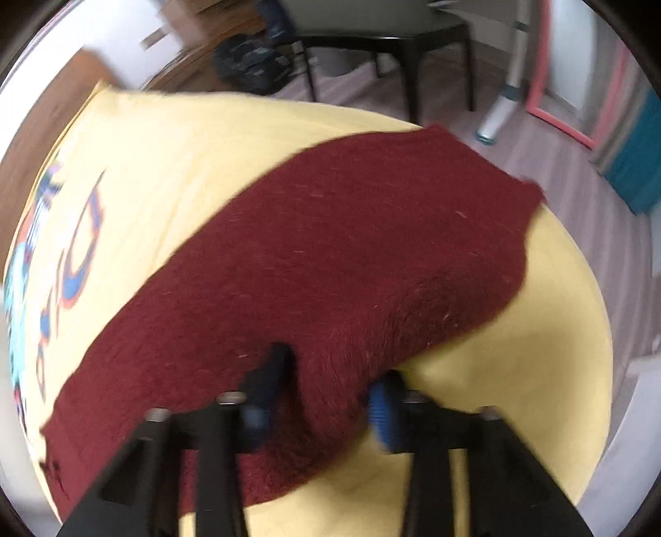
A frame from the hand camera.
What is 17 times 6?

17 times 6 is 102.

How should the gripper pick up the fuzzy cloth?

Pinch a raised fold of the cloth between the fingertips and lift slowly, so it doesn't drag the fabric beneath.

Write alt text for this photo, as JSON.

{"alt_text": "A black gripper reaching toward a fuzzy dark red cloth in a room with a chair in the background"}

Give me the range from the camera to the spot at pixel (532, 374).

Estimated at 75 mm.

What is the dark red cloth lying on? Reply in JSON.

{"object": "dark red cloth", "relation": "on", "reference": "yellow fabric surface with a printed design"}

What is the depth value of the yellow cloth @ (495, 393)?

About 78 mm from the camera.

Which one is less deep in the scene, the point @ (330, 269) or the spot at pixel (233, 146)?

Going with the point @ (330, 269).

